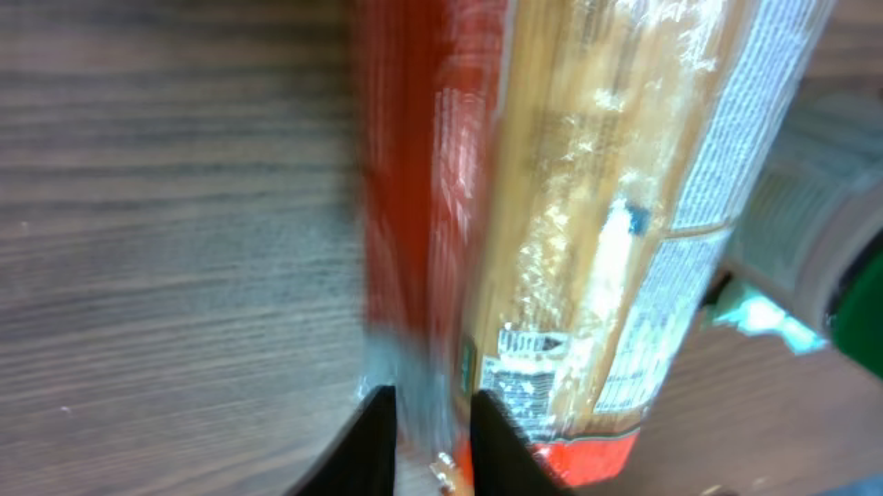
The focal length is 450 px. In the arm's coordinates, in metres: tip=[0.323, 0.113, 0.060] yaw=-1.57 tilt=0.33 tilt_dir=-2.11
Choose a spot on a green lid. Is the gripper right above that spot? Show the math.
Green lid: pixel (857, 325)
Going straight down, the gripper lands at: (384, 252)
Offset right in the picture ≈ 0.107 m
Offset up in the picture ≈ 0.004 m
Picture right, in the arm's axes = (cos(yaw), sin(yaw)) = (cos(-1.57), sin(-1.57)) = (0.001, -1.000)
Picture up, in the arm's axes = (-sin(yaw), cos(yaw)) = (1.000, 0.001)
Move = offset right × picture right + offset up × picture up = 0.107 × (0.001, -1.000) + 0.004 × (1.000, 0.001) = (0.004, -0.107) m
Target = tip + move = (0.323, 0.113) + (0.004, -0.107) = (0.327, 0.006) m
Length of the move = √(0.004² + (-0.107)²) = 0.107 m
Lined up (within 0.02 m)? 0.107 ≥ 0.02, so no
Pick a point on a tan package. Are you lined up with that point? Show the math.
Tan package: pixel (654, 80)
Going straight down, the gripper lands at: (384, 252)
Offset right in the picture ≈ 0.057 m
Offset up in the picture ≈ 0.058 m
Picture right, in the arm's axes = (cos(yaw), sin(yaw)) = (cos(-1.57), sin(-1.57)) = (0.001, -1.000)
Picture up, in the arm's axes = (-sin(yaw), cos(yaw)) = (1.000, 0.001)
Move = offset right × picture right + offset up × picture up = 0.057 × (0.001, -1.000) + 0.058 × (1.000, 0.001) = (0.058, -0.057) m
Target = tip + move = (0.323, 0.113) + (0.058, -0.057) = (0.381, 0.056) m
Length of the move = √(0.058² + (-0.057)²) = 0.081 m
Lined up (within 0.02 m)? 0.081 ≥ 0.02, so no
